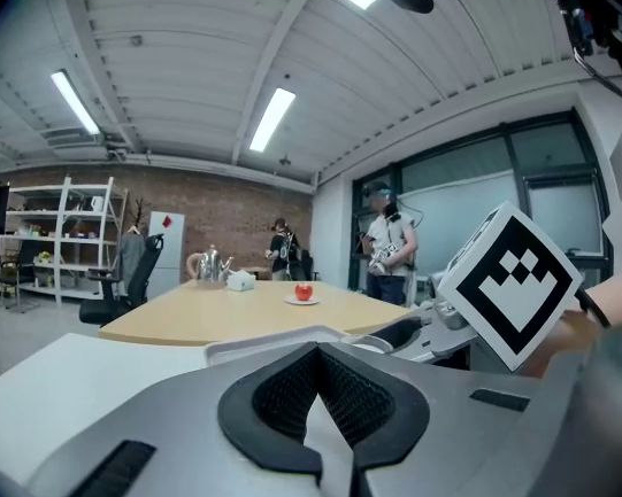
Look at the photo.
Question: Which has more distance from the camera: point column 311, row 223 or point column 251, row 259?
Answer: point column 311, row 223

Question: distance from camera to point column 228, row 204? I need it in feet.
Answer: 10.5 feet

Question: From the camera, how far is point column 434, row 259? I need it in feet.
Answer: 6.4 feet

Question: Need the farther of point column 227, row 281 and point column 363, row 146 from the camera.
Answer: point column 363, row 146

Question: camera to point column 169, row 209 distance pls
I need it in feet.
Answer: 8.8 feet

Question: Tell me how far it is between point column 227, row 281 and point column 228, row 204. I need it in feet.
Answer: 9.1 feet

